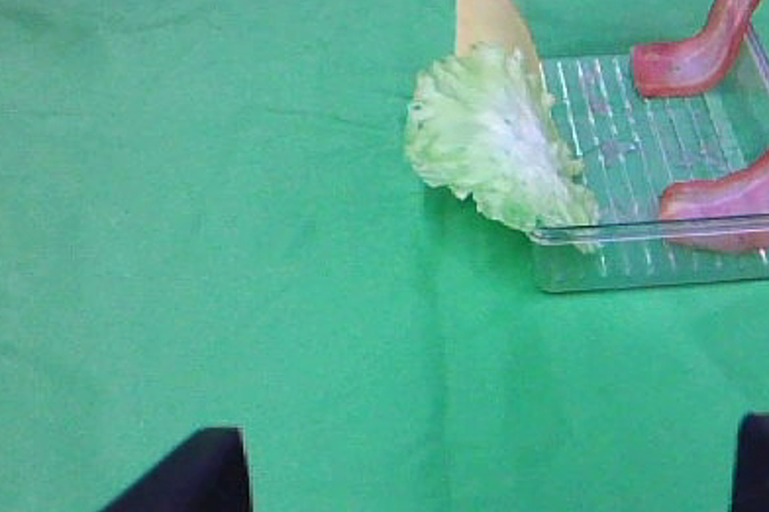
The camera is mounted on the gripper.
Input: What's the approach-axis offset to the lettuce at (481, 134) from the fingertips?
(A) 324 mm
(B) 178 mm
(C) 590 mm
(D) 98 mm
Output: A
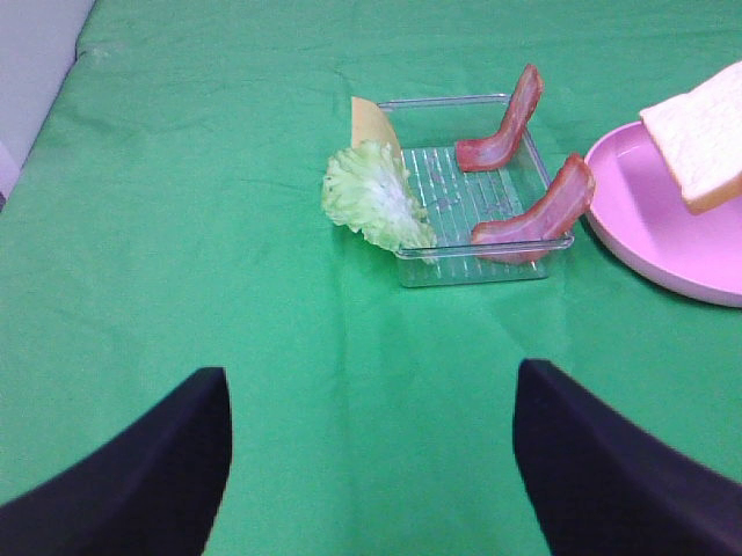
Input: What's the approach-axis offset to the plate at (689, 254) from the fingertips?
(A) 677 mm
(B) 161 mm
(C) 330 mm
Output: C
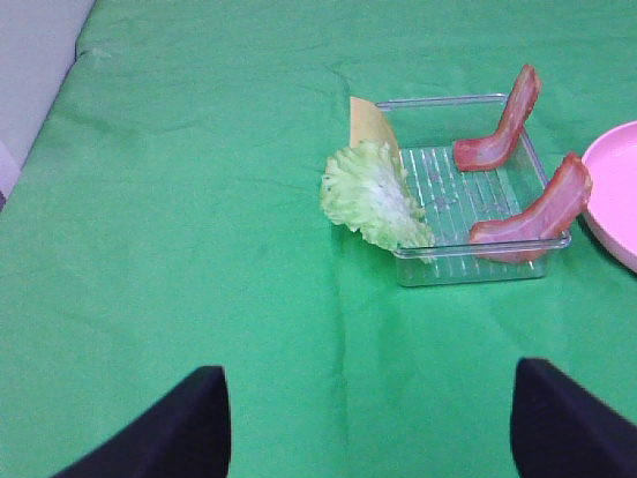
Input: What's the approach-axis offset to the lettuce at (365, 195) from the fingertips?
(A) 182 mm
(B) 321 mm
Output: B
